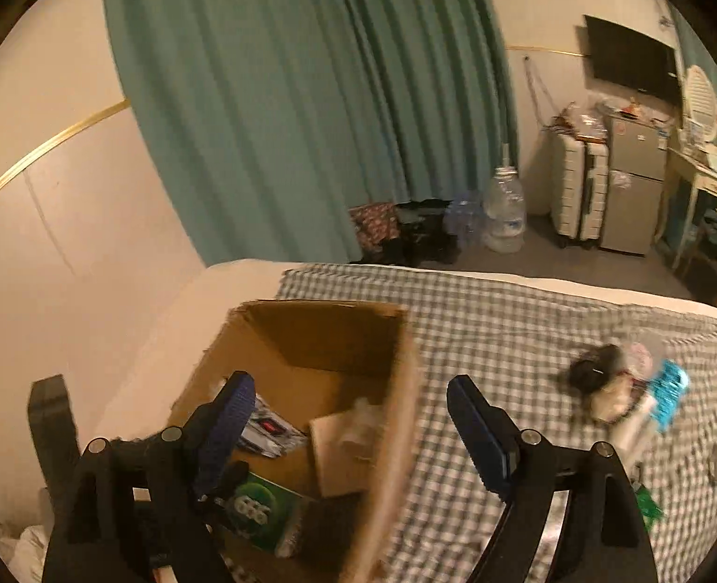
Is the surface at [158, 131] nearer to the camera than the surface at [529, 137], or the other way round?
surface at [158, 131]
Find the distance between the surface at [545, 324] and the camera. Use centimetres.
35.5
distance from camera to the surface at [491, 269]? Use centimetres.
136.3
the depth at the surface at [447, 294]? Use centimetres.
43.8
